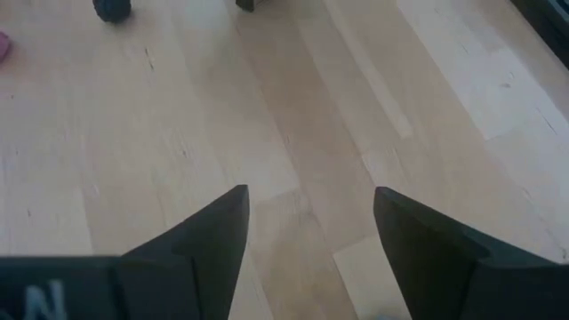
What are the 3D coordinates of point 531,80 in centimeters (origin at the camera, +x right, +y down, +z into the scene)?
(19.9, -6.4, 23.2)

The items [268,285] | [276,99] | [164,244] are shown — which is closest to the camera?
[164,244]

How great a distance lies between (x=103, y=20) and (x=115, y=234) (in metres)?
0.179

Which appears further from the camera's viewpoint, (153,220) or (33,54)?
(33,54)

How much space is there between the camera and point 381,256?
0.602ft

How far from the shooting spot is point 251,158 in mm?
204

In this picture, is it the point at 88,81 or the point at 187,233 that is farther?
the point at 88,81

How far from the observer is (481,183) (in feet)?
0.662

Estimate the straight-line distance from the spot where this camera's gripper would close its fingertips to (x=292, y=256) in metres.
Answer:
0.085

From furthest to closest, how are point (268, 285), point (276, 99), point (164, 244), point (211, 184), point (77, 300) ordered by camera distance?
point (276, 99), point (211, 184), point (268, 285), point (164, 244), point (77, 300)

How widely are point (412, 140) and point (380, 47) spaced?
85mm

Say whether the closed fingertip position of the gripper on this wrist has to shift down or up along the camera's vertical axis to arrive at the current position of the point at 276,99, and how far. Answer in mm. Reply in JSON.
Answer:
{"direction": "up", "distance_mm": 64}

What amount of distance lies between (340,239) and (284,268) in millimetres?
41

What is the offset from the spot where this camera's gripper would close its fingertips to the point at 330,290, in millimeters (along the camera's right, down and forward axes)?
(17, 61, 67)

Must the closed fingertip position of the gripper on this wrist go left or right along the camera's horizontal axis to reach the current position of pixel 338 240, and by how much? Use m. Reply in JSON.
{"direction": "right", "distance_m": 0.023}

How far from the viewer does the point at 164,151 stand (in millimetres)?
204

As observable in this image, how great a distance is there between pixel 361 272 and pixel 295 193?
6.5 cm

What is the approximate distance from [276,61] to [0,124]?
0.208 metres

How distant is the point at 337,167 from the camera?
20.3 centimetres

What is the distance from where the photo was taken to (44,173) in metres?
0.196

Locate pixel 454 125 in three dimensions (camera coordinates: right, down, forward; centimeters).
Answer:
(12.7, -2.5, 21.7)

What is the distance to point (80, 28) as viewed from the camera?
238 mm

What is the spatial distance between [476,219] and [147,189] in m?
0.223

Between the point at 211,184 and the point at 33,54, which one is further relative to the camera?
the point at 33,54

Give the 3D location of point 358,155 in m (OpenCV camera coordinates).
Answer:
(0.052, -0.003, 0.207)

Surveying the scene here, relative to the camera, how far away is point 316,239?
186mm

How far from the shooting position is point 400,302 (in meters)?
0.175
